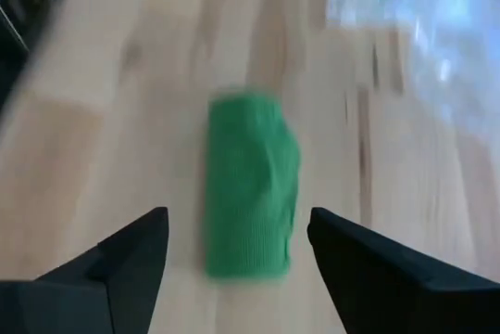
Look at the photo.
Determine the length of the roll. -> 95 mm
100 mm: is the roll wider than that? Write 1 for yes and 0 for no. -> 0
